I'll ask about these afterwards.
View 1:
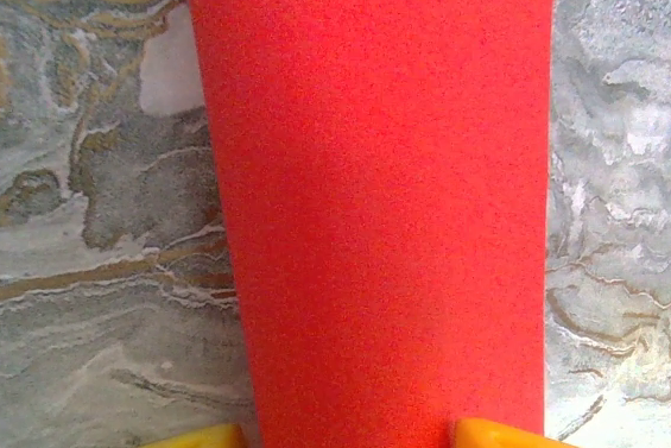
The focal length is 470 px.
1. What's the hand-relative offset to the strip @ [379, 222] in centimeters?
0.6 centimeters right, 4.3 centimeters up, 1.1 centimeters forward
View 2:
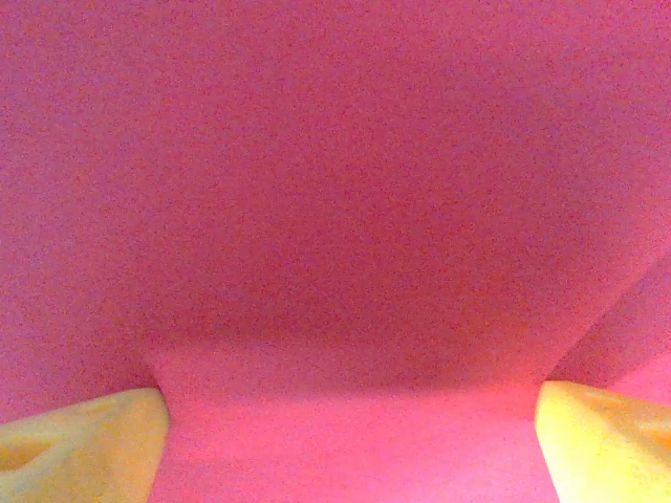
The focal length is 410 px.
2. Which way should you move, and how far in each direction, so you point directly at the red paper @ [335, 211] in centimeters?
0.2 centimeters left, 4.6 centimeters up
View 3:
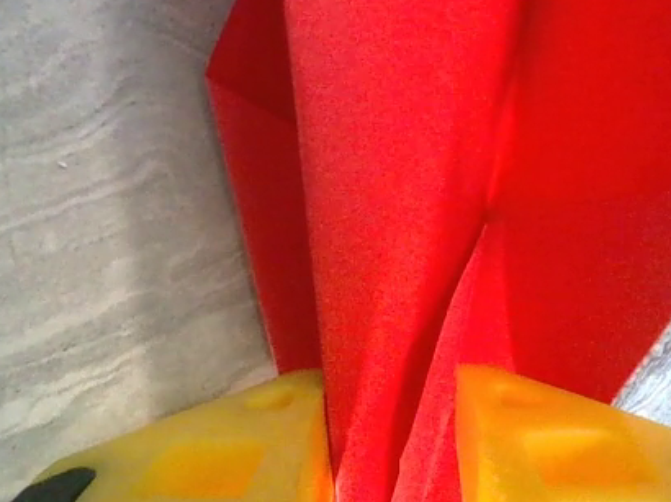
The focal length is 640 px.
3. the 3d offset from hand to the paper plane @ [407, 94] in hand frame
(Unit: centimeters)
0.2 centimeters right, 4.6 centimeters up, 0.2 centimeters forward
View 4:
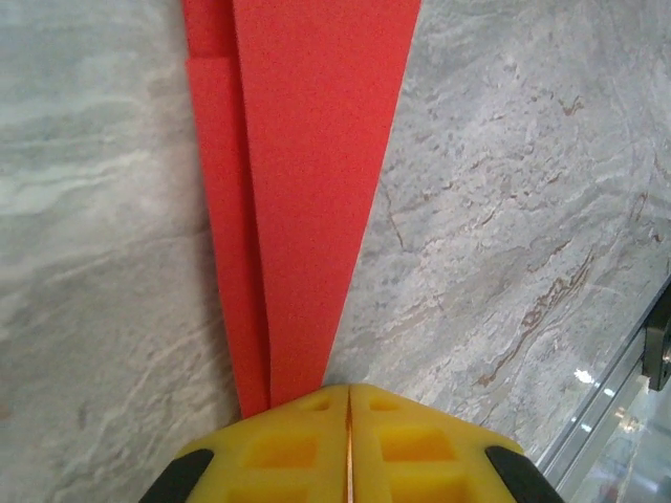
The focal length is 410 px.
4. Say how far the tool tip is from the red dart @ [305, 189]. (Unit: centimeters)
around 5.2 centimeters
